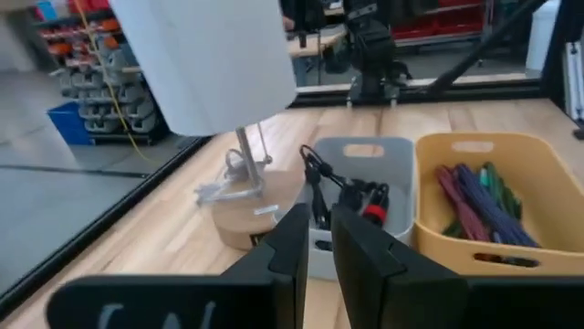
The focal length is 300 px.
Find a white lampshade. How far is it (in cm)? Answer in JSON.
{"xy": [207, 44], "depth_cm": 25.6}
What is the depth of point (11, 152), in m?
3.604
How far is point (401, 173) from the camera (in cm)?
43.0
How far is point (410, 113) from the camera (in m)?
0.708
